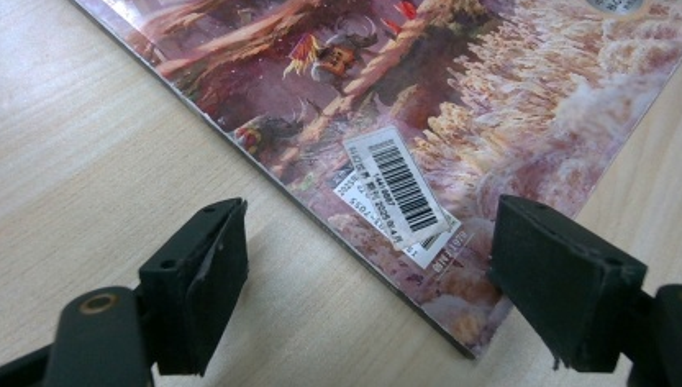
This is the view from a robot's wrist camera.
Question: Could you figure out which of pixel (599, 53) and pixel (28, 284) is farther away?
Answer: pixel (599, 53)

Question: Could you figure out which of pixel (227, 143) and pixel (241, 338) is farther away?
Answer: pixel (227, 143)

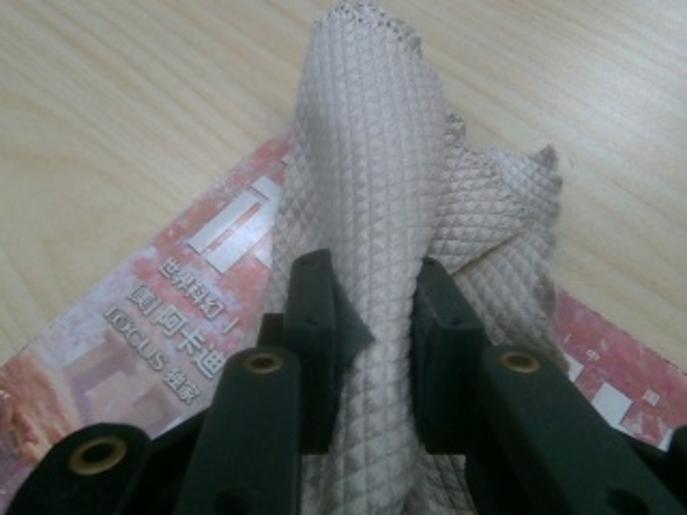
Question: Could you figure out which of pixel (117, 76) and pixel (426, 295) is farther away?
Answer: pixel (117, 76)

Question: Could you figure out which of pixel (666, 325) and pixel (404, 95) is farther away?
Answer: pixel (666, 325)

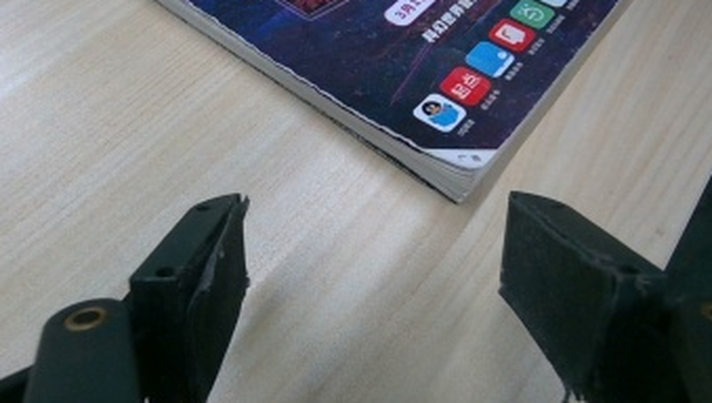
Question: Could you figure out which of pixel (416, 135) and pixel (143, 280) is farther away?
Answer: pixel (416, 135)

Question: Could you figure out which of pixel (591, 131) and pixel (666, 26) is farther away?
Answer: pixel (666, 26)

